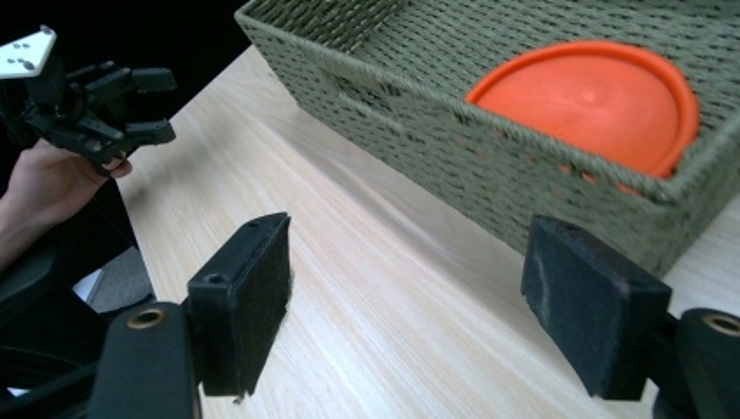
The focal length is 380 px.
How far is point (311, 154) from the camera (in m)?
0.396
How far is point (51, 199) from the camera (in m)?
0.429
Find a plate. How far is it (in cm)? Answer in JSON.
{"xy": [594, 100], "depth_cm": 26.0}
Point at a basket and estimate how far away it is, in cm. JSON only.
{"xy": [452, 149], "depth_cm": 20.8}
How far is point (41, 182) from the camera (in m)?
0.411
